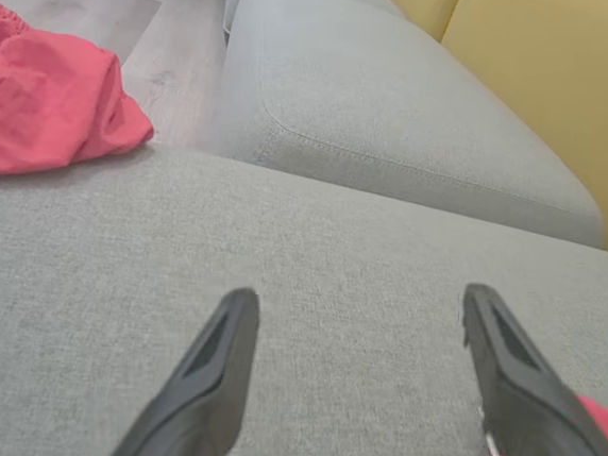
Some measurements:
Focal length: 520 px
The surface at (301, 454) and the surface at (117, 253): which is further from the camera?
the surface at (117, 253)
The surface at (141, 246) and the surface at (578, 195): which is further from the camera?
the surface at (578, 195)
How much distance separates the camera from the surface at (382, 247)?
roughly 14.0 in
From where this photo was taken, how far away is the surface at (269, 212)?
roughly 14.0 in
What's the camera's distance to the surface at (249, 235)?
roughly 12.7 in
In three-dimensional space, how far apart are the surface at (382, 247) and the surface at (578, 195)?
roughly 20.9 in
